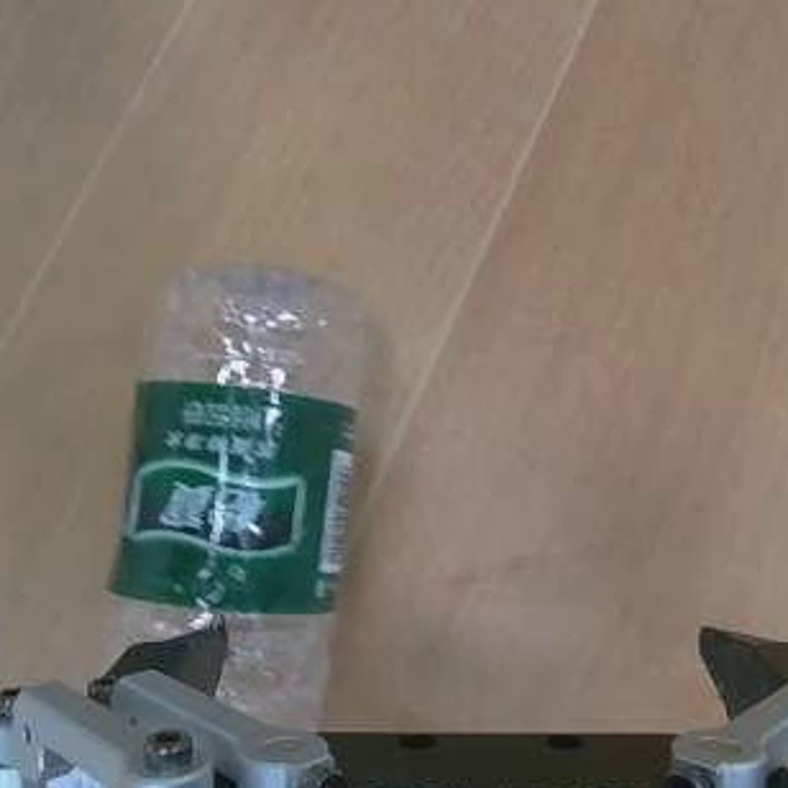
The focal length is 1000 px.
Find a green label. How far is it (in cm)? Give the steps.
Pixel: (239, 474)
Edge pixels: (128, 485), (347, 512)
Apparent size = √((347 − 128)² + (512 − 485)²) = 221 px
Real size ≈ 5.5 cm
Distance from the camera = focal length × real size / apparent size = 1000 × 5.5 / 221 = 24.9 cm
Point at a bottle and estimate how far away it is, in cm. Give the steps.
Pixel: (257, 351)
Edge pixels: (131, 476), (346, 506)
Apparent size = √((346 − 131)² + (506 − 476)²) = 217 px
Real size ≈ 5.5 cm
Distance from the camera = focal length × real size / apparent size = 1000 × 5.5 / 217 = 25.3 cm
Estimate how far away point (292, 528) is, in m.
0.25
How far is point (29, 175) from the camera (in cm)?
35.5
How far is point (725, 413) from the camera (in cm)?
28.8
